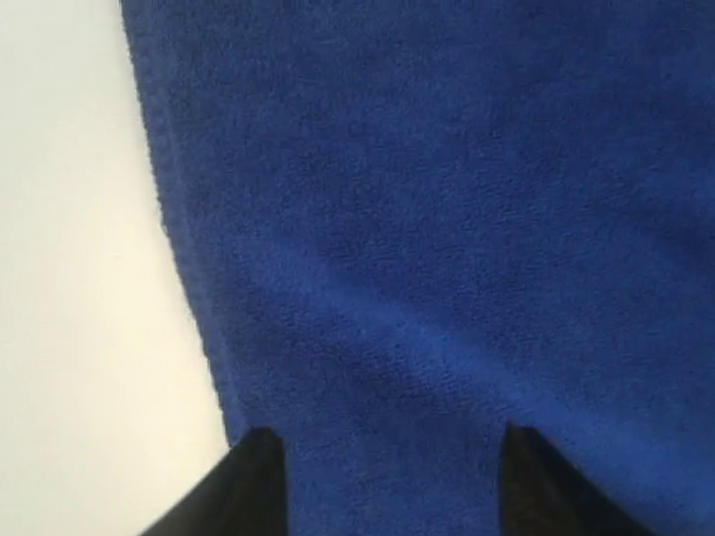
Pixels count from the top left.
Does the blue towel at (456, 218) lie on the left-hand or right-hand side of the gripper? Right.
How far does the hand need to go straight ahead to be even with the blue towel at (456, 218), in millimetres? 64mm.
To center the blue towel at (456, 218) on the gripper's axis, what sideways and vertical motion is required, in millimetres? Right 17mm / up 31mm.
